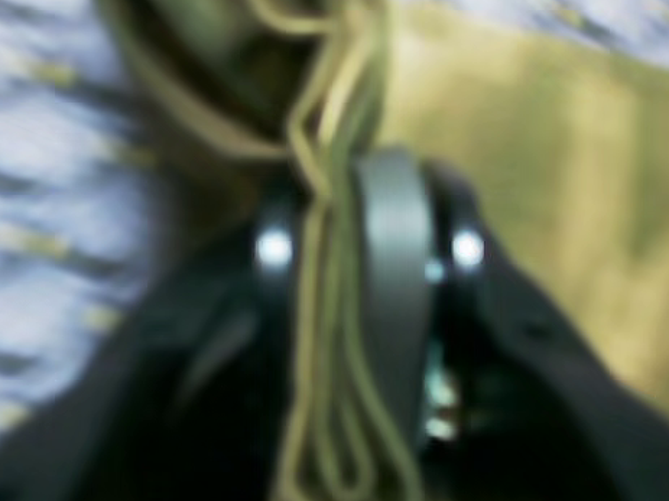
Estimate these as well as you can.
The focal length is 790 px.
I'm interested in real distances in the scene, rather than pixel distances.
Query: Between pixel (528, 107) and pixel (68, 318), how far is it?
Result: Straight line: 118 mm.
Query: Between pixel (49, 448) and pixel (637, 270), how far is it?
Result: Straight line: 162 mm.
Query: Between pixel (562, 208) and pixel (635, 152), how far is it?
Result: Straight line: 26 mm.
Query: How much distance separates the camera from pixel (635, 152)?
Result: Around 198 mm.
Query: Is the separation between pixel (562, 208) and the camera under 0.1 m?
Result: Nope
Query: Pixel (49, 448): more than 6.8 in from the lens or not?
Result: Nope
